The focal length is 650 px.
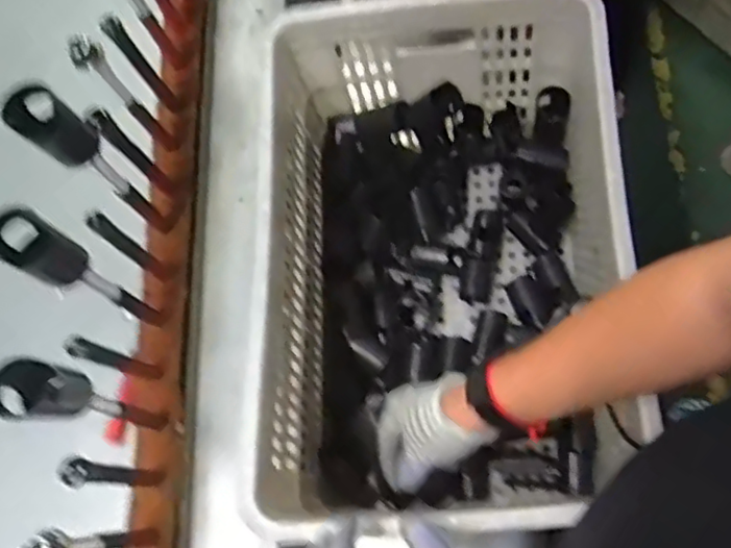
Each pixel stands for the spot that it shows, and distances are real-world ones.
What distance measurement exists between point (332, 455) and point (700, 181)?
4.539 ft

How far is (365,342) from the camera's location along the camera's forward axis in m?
0.80

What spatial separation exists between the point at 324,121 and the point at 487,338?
348 millimetres

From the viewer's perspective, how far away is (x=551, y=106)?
823 millimetres

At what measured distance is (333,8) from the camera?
0.72 metres

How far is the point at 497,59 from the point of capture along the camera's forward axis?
2.586ft

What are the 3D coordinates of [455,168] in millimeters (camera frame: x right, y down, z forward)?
(128, -146, 914)

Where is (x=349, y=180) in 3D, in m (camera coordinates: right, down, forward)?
(-0.016, -0.117, 0.854)

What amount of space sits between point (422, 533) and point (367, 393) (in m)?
0.32

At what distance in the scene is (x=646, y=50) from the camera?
5.954 feet

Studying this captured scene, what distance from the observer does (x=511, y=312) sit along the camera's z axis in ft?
2.75

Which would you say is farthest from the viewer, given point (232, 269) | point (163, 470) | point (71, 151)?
point (232, 269)

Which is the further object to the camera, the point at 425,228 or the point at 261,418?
the point at 425,228

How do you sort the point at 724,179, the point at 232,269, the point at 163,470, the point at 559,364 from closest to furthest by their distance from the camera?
the point at 559,364 < the point at 163,470 < the point at 232,269 < the point at 724,179

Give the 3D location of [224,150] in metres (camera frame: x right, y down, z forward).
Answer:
(-0.162, -0.144, 0.814)

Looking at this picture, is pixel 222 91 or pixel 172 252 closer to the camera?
pixel 172 252

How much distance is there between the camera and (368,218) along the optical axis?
0.86 meters

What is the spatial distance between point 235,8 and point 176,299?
0.40 meters

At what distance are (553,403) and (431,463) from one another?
0.449 ft

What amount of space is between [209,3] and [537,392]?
64.9 cm

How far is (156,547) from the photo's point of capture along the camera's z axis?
0.64 metres

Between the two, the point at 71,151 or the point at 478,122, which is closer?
the point at 71,151

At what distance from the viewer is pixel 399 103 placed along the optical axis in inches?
32.79
